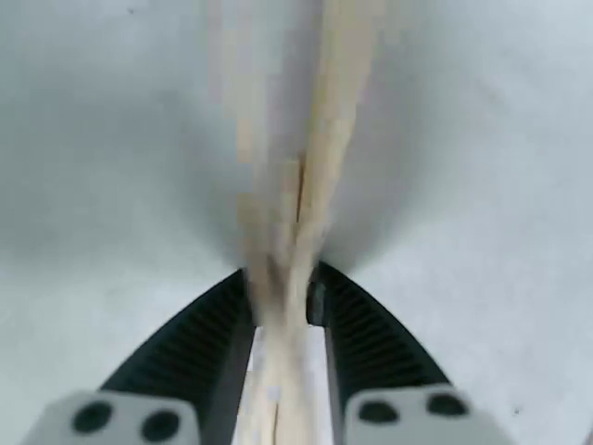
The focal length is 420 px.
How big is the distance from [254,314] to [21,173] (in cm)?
7.6

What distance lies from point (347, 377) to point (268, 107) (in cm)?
7.1

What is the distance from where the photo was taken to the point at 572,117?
0.382ft

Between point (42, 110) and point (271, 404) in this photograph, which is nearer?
point (42, 110)

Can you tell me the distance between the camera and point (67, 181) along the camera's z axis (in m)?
0.119

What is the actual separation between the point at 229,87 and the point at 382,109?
4.2 cm

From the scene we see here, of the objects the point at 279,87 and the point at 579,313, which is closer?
the point at 279,87

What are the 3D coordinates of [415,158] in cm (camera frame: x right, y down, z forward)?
(3.6, -1.7, 12.1)

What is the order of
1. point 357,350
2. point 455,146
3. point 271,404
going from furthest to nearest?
point 271,404, point 455,146, point 357,350

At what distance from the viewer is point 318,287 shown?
4.78 inches

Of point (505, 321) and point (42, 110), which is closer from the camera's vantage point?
point (42, 110)

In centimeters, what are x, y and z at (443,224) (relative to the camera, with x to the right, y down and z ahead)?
(4.7, 0.3, 12.9)

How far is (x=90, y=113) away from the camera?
0.367 ft

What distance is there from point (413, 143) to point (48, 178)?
0.338ft

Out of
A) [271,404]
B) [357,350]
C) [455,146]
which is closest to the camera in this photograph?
[357,350]

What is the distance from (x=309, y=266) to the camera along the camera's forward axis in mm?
127

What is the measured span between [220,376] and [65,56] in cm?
8.6

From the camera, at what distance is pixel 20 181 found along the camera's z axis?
0.389 feet

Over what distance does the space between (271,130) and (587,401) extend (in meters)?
0.156

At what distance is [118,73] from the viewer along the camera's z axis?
10.8 cm

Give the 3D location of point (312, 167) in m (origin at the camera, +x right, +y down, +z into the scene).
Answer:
(0.006, -0.014, 0.118)

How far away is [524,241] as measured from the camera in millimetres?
132

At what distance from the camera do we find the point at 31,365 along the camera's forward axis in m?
0.143
